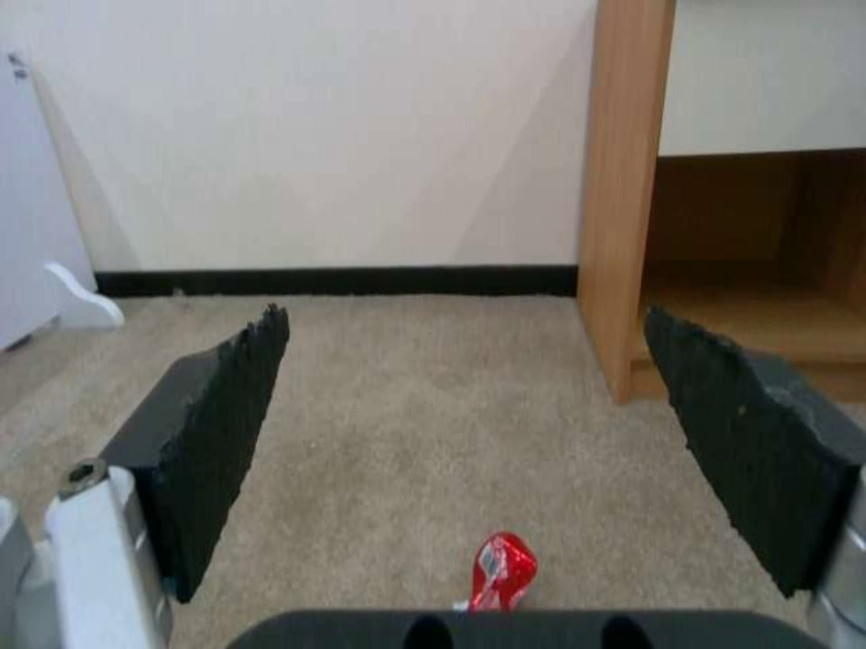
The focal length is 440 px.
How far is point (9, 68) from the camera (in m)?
0.860
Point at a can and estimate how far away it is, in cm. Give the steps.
Position in the image: (501, 569)
Endpoints: (474, 566), (528, 588)
Span in pixels = √((528 − 474)² + (588 − 566)²) = 58 px
Physical span ≈ 5.7 cm
Depth = focal length × physical span / span in pixels = 440 × 5.7 / 58 = 43.2 cm
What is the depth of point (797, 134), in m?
0.511
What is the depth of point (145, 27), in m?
0.846
